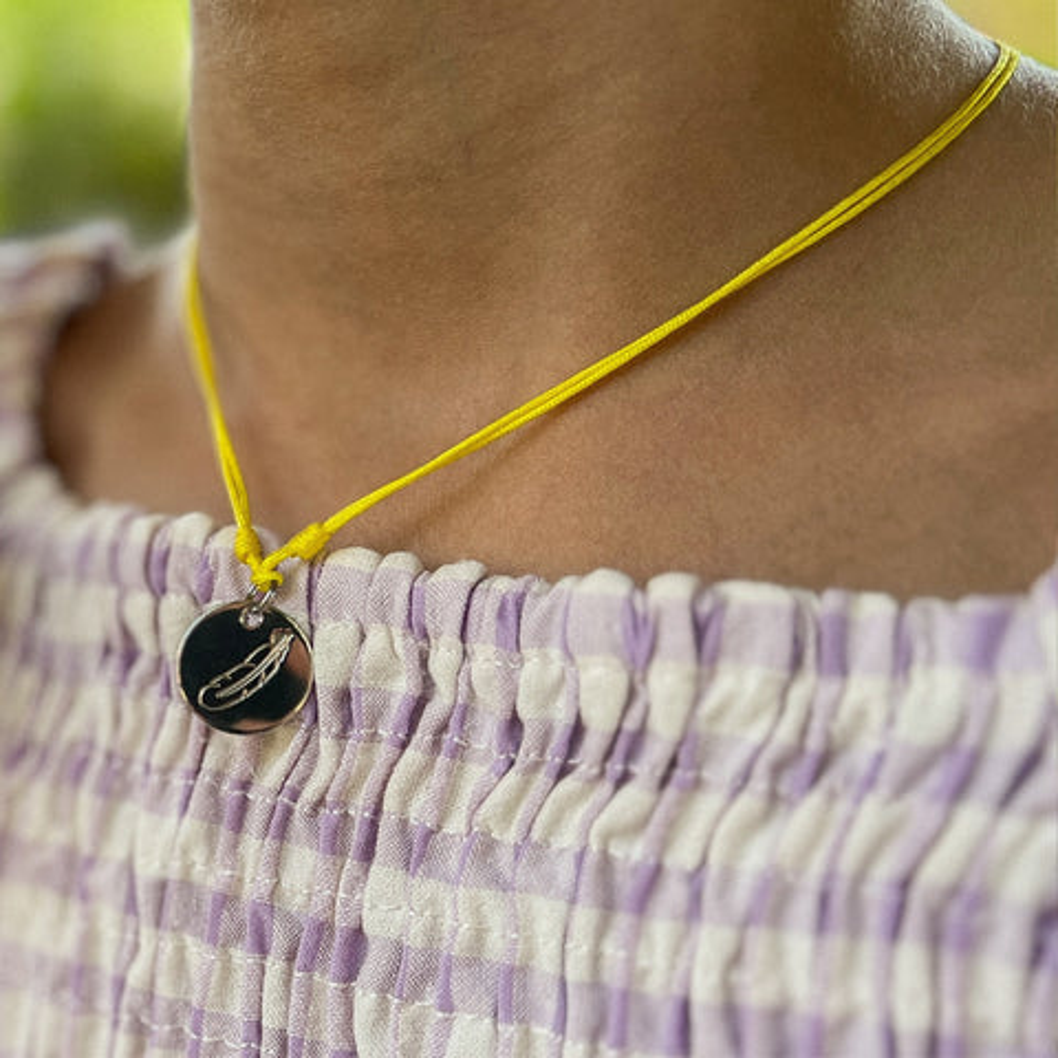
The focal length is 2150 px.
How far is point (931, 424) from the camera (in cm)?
22.4
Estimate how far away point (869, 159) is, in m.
0.239
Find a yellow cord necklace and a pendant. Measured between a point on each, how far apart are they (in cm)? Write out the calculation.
Yellow cord necklace: pixel (265, 640), depth ≈ 23.7 cm
Pendant: pixel (245, 666), depth ≈ 23.6 cm
Gap across the image ≈ 0.4 cm
Depth gap = 23.7 − 23.6 = 0.1 cm
Total distance = √(gap across the image² + depth gap²) = √(0.4² + 0.1²) = 0.4 cm
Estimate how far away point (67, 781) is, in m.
0.255
